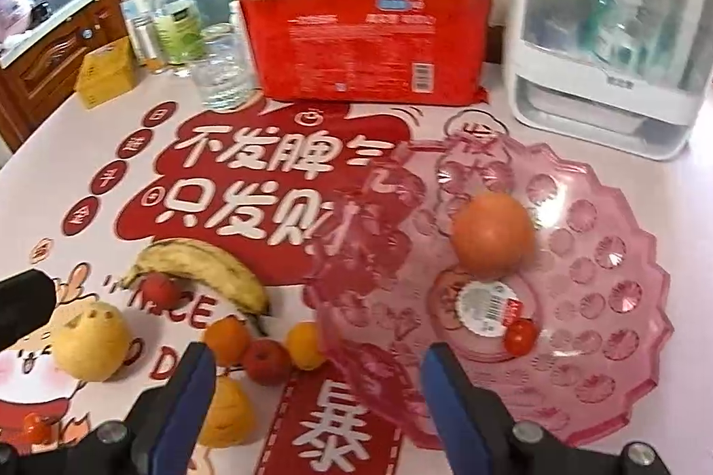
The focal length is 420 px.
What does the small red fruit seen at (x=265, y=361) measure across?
0.038 metres.
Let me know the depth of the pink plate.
0.322 metres.
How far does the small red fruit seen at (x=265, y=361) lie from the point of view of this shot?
0.291 metres.
